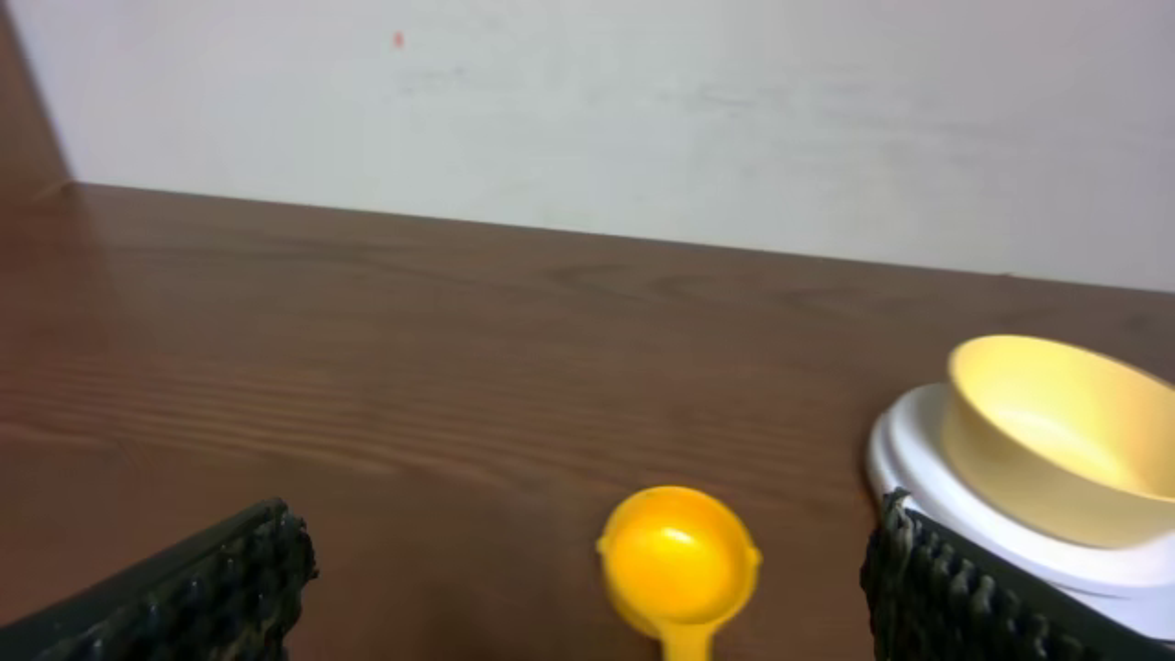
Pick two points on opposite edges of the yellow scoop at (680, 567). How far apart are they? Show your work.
Real size ≈ 6.3 cm
Endpoints: (619, 506), (729, 616)
Size in the image = √((729 - 619)² + (616 - 506)²) = 156 px
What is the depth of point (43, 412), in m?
0.325
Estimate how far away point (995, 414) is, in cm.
32.9
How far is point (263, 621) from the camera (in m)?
0.086
